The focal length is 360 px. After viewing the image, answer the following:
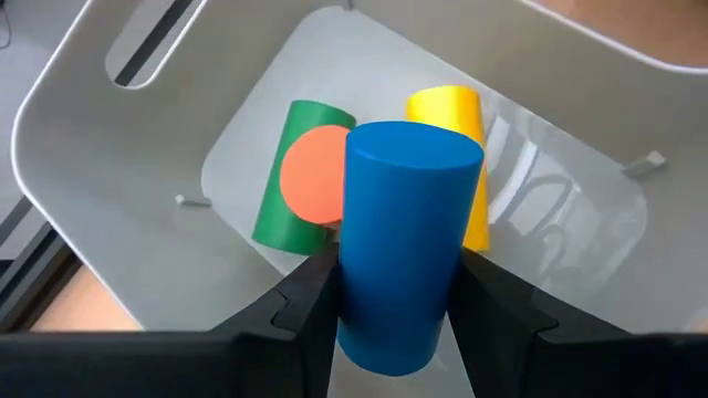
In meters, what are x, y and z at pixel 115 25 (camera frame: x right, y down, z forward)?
(-0.087, -0.064, 0.127)

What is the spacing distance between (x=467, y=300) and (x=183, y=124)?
153mm

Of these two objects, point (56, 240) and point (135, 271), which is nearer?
point (135, 271)

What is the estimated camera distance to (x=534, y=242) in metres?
0.143

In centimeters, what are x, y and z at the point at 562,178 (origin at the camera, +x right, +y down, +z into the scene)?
(8.3, -1.0, 14.3)

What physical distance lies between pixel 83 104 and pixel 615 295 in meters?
0.214

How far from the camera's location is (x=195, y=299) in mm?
124

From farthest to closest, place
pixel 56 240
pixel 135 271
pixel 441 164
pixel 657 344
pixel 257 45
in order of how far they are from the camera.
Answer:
pixel 56 240
pixel 257 45
pixel 135 271
pixel 441 164
pixel 657 344

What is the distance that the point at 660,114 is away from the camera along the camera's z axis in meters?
0.102

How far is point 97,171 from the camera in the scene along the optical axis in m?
0.140

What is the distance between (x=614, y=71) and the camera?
9.8 centimetres

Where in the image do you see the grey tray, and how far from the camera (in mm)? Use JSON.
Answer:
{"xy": [101, 145], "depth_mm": 144}

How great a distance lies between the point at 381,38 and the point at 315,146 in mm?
93

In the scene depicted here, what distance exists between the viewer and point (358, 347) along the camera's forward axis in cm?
9.5

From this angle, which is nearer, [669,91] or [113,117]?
[669,91]

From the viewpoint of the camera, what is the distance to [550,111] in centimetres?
13.8

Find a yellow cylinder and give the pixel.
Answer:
[478,217]

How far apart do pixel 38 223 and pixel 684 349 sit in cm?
28.8

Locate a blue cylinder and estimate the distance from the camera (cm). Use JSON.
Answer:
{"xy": [412, 210], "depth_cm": 7.5}

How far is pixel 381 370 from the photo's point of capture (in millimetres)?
95
